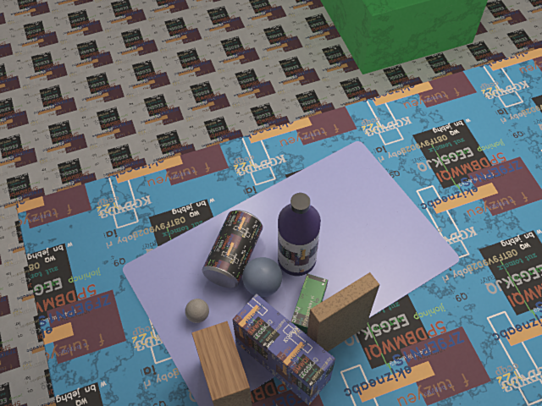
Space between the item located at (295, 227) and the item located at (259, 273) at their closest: 1 cm
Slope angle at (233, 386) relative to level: 0°
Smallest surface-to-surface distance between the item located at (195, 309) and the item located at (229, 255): 4 cm
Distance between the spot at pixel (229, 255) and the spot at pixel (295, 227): 14 cm
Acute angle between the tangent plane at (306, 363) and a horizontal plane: 0°
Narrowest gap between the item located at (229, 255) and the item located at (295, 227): 4 cm
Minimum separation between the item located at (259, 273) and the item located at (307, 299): 4 cm
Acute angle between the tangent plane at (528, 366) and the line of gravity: 90°
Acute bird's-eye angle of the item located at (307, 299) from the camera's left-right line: 72°
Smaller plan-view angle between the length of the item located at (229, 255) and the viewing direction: 21°
